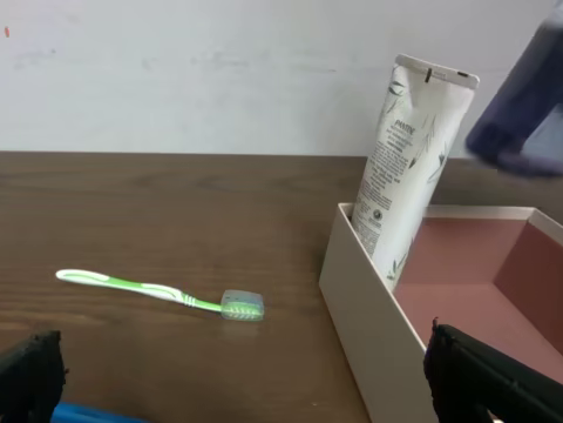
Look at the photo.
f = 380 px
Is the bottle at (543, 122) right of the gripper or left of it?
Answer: right
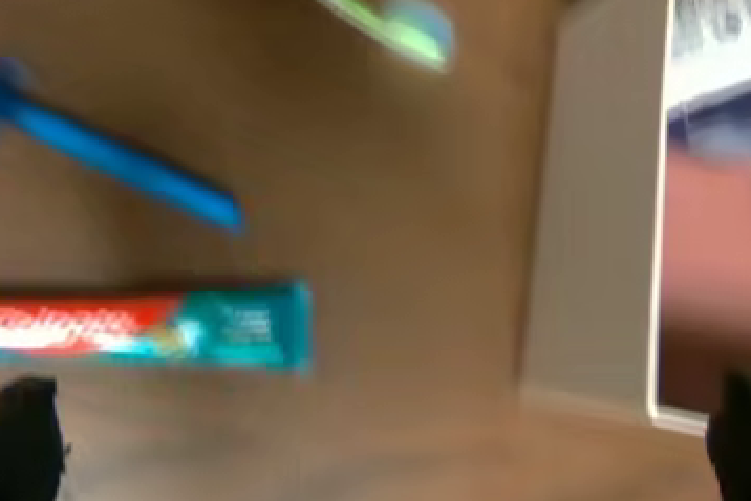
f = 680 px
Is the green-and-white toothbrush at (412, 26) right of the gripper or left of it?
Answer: right
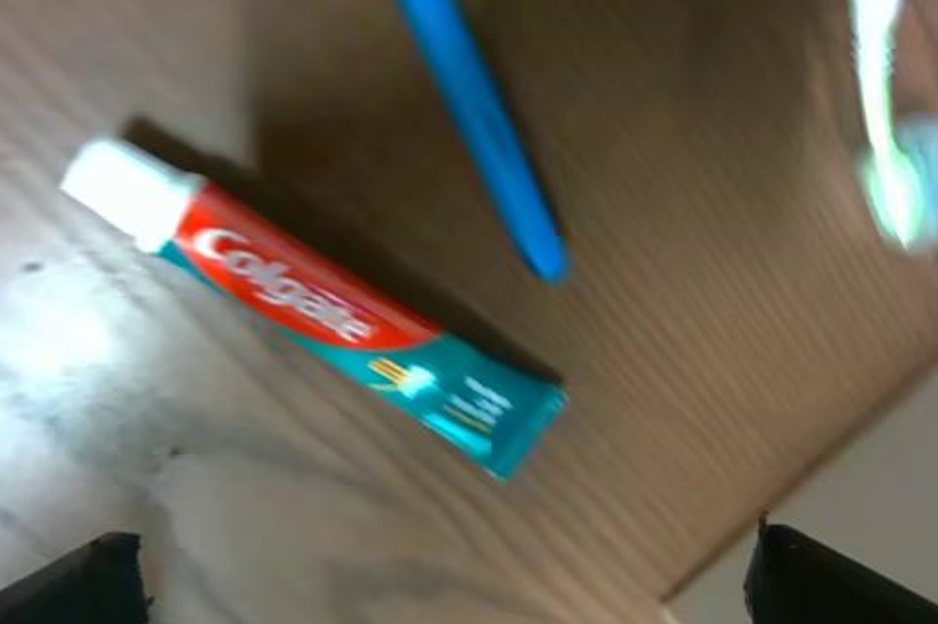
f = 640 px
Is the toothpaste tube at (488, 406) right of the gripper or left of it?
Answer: right
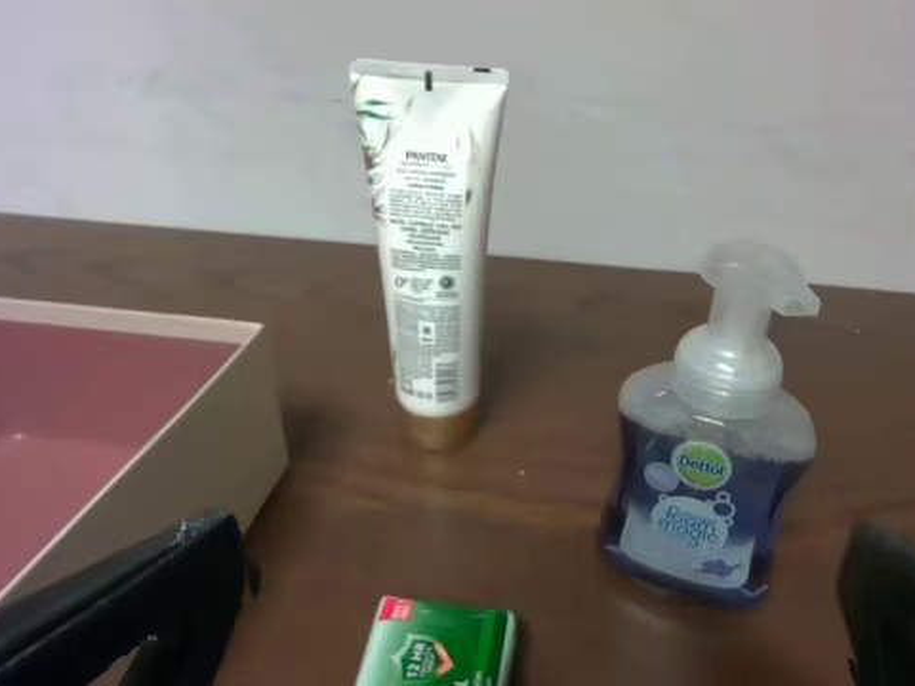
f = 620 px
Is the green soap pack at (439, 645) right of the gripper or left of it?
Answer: left
